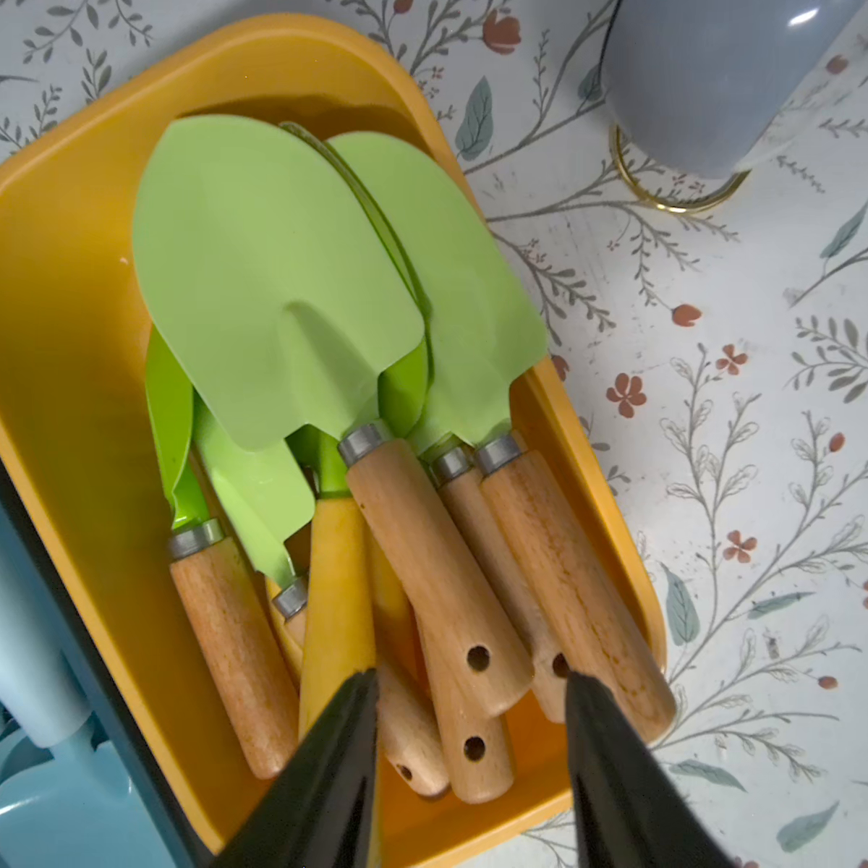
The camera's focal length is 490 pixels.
Tell me how the hand must move, in its own frame, to be at the yellow box at (29, 301).
A) left 15 centimeters, down 5 centimeters, forward 10 centimeters B) right 15 centimeters, down 5 centimeters, forward 10 centimeters C) right 15 centimeters, up 5 centimeters, forward 10 centimeters D) left 15 centimeters, up 5 centimeters, forward 10 centimeters
Answer:
D
Find the gripper displacement, left-right and up-down in the camera view, that aligns it with the green shovels at (276, 286).
A) right 7 centimeters, down 5 centimeters B) left 7 centimeters, down 5 centimeters C) left 7 centimeters, up 5 centimeters D) right 7 centimeters, up 5 centimeters
Answer:
C
Would a 4 centimeters advance of the TCP along its approach vector fall short of the green shovels at (276, 286)?
A) Yes B) No
Answer:
A
